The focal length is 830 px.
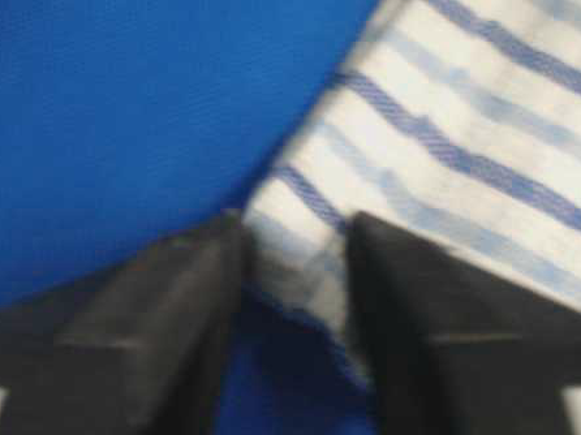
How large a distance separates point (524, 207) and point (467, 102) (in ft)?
0.084

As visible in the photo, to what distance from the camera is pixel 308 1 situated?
18.0cm

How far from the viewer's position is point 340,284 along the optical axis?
0.131 m

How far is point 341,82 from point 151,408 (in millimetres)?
95

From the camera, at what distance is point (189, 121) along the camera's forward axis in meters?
0.172

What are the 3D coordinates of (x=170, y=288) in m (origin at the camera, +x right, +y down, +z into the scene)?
(-0.016, 0.009, 0.108)

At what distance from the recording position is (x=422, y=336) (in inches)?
3.61

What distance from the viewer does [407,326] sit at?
10.0 centimetres

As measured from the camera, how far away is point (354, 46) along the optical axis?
175 mm

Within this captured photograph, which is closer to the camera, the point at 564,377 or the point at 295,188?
the point at 564,377

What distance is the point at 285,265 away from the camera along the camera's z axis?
153 millimetres

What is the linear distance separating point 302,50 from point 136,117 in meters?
0.038

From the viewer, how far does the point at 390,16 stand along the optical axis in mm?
177

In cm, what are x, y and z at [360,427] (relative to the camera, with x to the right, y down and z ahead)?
(1.1, 3.2, 12.8)

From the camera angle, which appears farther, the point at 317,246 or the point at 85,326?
the point at 317,246

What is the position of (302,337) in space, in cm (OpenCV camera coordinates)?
(0.2, 2.3, 15.7)

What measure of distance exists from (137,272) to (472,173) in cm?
8.0

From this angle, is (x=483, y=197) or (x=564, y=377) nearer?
(x=564, y=377)

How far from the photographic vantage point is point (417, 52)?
17.2cm

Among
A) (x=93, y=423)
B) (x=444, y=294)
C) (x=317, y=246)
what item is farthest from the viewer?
(x=317, y=246)

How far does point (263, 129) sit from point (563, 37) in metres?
0.067

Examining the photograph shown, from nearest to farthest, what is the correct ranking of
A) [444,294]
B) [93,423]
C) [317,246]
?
1. [93,423]
2. [444,294]
3. [317,246]
